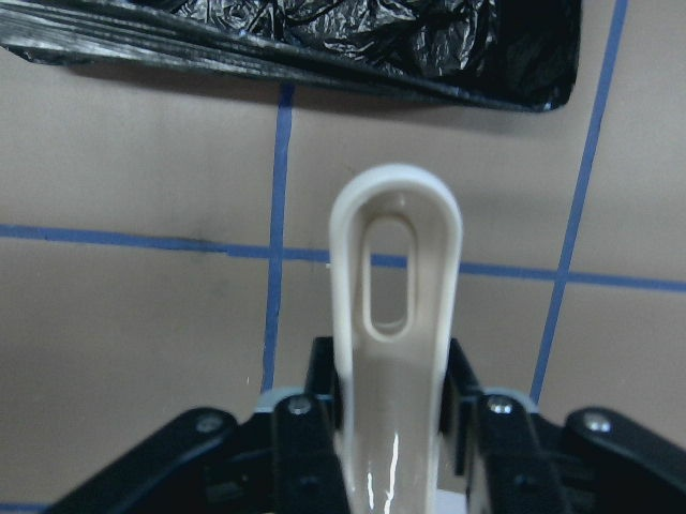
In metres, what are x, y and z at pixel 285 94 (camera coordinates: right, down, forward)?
(-0.048, -0.125, 0.385)

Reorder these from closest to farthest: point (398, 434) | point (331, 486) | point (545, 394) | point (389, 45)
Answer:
point (331, 486) < point (398, 434) < point (389, 45) < point (545, 394)

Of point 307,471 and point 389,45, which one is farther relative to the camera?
point 389,45

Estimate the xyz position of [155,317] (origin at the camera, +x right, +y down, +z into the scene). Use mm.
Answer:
(-159, 51, 412)

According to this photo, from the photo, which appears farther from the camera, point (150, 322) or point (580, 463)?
point (150, 322)

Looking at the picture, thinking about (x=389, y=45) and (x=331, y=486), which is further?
(x=389, y=45)

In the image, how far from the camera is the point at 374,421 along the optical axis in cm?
16.5

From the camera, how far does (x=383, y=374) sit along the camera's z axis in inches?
6.37

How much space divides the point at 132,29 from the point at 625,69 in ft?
1.242

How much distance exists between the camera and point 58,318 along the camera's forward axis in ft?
1.334

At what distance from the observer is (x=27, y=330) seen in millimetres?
407

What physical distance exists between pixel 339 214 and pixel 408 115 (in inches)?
11.30

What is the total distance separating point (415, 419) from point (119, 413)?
0.361 metres

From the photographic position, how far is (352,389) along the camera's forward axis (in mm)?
142

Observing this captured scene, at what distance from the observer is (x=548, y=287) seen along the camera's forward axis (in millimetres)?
442

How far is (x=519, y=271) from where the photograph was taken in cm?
43.5

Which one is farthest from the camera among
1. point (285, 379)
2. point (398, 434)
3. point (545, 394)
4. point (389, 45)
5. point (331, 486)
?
point (545, 394)

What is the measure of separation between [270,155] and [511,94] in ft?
0.624

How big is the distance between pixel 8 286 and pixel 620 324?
1.738 ft

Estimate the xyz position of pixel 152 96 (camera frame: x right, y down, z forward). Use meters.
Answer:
(-0.149, -0.121, 0.377)

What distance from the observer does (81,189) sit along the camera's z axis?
38.5 cm

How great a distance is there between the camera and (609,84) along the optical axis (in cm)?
41.0

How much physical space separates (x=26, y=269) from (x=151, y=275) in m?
0.098
